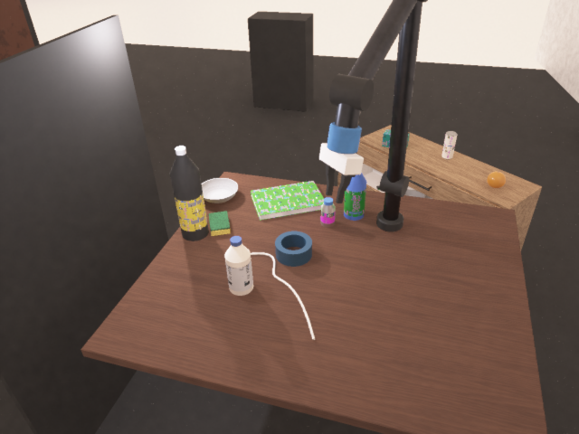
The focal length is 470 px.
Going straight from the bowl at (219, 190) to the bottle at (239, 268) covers fifty-seven centimetres.
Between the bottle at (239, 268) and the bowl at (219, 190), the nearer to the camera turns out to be the bottle.
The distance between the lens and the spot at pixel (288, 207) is one hundred sixty-three centimetres.
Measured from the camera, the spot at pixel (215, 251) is one hundred forty-eight centimetres away.
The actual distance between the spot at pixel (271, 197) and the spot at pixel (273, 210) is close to eight centimetres.
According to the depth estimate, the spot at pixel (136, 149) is one hundred eighty-seven centimetres from the camera.
